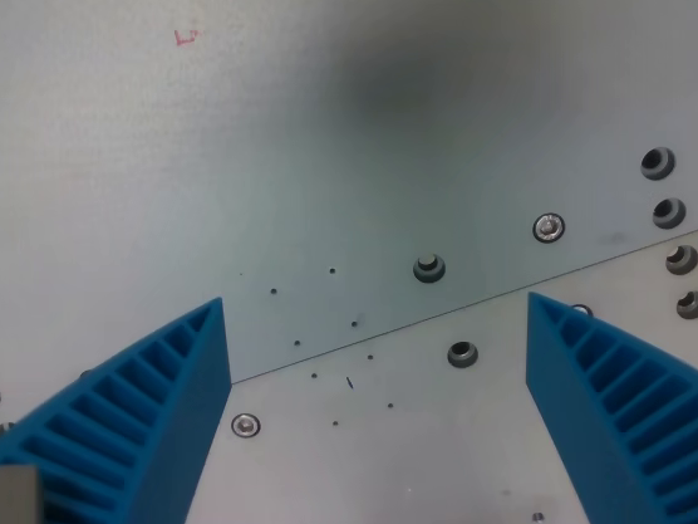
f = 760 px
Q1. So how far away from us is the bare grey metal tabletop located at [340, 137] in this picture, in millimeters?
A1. 399 mm from the camera.

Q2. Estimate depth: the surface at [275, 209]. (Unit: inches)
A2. 16.4 in or so.

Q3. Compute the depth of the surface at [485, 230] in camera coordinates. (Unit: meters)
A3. About 0.422 m.

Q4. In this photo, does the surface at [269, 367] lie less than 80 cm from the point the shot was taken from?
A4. Yes.

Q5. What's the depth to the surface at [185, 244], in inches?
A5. It's roughly 16.7 in from the lens.

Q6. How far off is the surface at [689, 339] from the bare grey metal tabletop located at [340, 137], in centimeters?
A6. That's roughly 24.4 cm.

